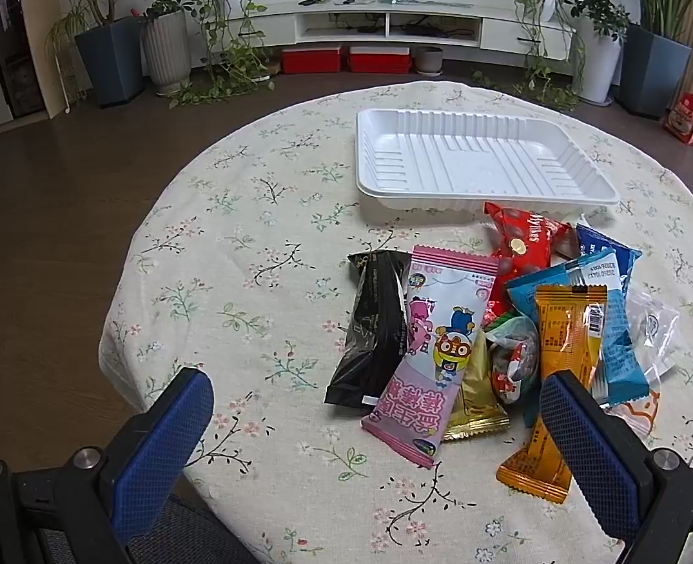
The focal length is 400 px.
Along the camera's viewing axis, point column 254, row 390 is 0.251m out.
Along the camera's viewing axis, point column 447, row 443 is 0.216m out.
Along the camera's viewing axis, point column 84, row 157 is 1.603m out.
